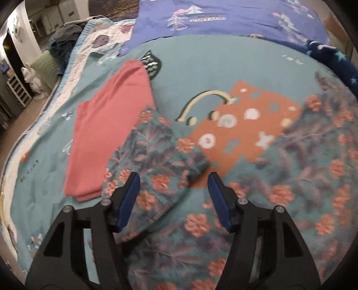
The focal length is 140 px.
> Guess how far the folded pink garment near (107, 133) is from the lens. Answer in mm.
Around 196 mm.
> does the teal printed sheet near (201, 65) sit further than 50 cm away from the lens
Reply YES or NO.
NO.
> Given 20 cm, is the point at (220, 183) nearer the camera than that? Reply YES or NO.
YES.
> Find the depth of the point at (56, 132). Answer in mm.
The depth is 280 mm.
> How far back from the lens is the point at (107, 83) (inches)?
Approximately 10.8 in.
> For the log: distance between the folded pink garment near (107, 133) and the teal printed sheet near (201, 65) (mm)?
About 196 mm.
